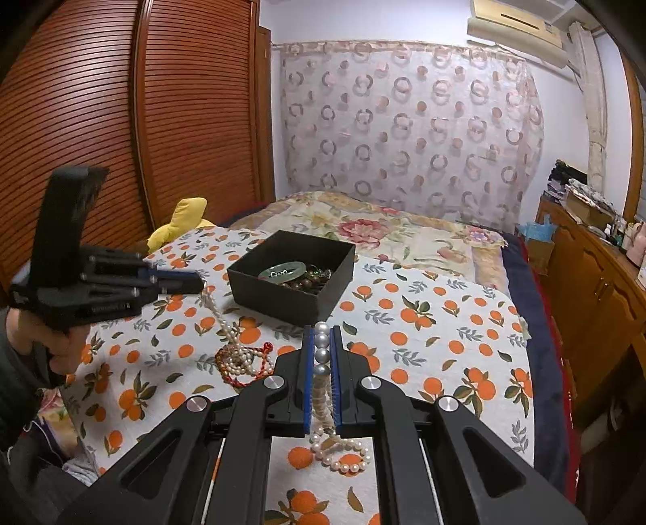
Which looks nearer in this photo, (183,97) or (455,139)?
(183,97)

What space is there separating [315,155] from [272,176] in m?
0.49

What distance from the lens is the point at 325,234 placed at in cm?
114.1

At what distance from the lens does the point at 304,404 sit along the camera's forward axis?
0.240ft

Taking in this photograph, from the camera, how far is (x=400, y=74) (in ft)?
4.73

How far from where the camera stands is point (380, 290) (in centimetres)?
35.0

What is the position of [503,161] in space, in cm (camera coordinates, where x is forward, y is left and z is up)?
(142.8, -143.6, 87.4)

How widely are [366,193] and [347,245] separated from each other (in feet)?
6.30

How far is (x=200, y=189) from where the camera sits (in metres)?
1.01

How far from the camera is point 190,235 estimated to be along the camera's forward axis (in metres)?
0.52

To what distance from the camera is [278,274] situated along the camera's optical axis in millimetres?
356

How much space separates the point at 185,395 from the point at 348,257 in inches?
10.03

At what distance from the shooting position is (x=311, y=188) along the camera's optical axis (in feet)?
7.56

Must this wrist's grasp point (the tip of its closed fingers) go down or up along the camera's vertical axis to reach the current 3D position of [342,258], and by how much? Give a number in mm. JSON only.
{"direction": "up", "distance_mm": 57}

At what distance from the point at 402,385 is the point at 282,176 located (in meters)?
2.43

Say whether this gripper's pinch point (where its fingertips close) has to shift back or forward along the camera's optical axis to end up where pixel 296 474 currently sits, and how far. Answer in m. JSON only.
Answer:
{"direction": "forward", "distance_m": 0.021}

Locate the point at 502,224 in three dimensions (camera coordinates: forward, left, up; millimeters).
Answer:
(1664, -1526, 406)

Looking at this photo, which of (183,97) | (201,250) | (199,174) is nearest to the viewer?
(201,250)

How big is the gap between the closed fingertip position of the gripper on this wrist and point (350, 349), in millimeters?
147

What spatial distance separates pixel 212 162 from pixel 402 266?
3.416ft

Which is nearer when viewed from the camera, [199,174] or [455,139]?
[199,174]

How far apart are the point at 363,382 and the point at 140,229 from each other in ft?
3.47

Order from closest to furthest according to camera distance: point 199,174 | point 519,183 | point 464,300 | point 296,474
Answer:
point 296,474, point 464,300, point 199,174, point 519,183

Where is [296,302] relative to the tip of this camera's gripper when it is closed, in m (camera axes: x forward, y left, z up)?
(0.140, 0.029, 0.004)

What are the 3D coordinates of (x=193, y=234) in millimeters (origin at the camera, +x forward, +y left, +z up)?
(523, 300, 89)

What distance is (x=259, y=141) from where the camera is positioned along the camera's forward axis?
1.26 meters

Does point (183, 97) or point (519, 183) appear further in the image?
point (519, 183)
